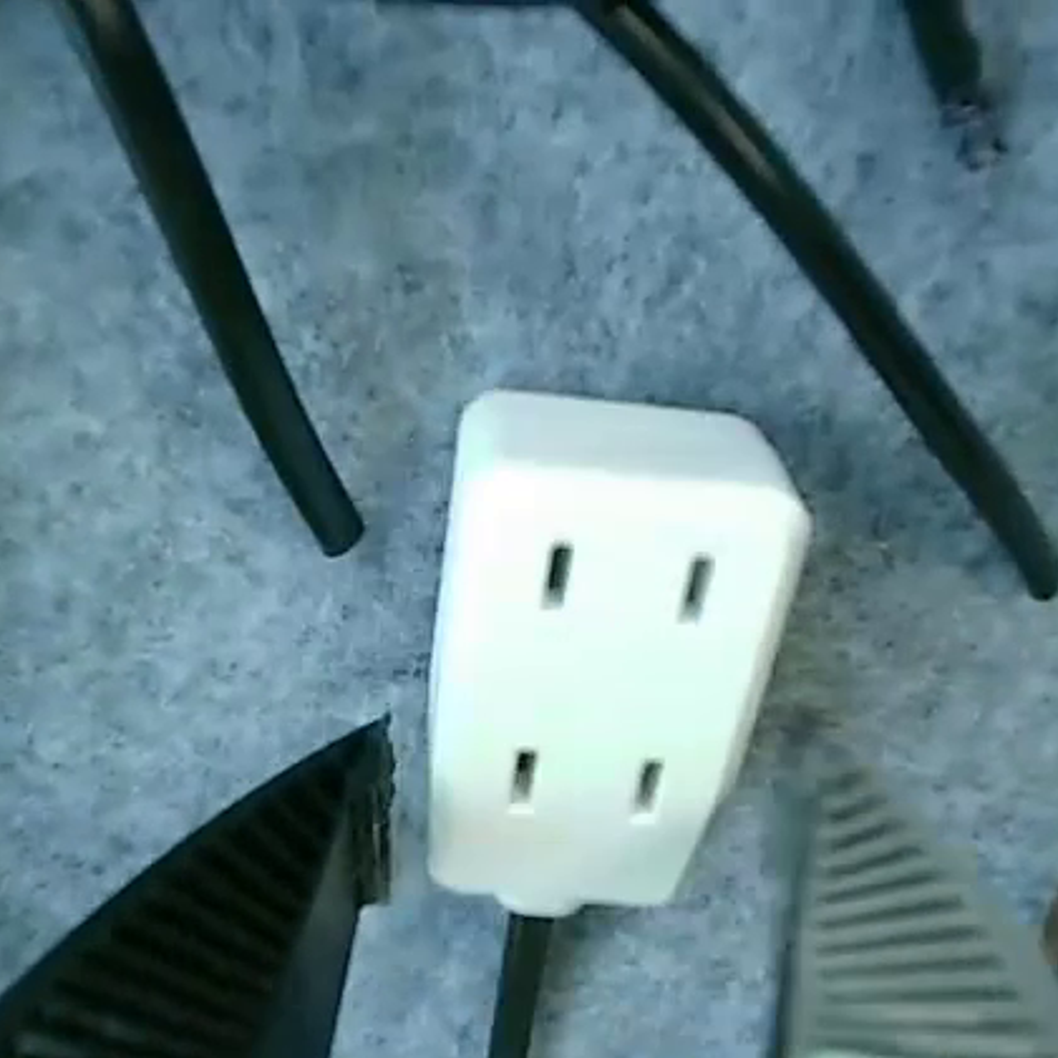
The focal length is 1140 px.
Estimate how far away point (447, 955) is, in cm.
15.0
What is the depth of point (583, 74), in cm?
10.6
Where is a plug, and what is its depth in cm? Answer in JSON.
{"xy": [623, 552], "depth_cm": 10.5}
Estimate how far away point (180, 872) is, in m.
0.104
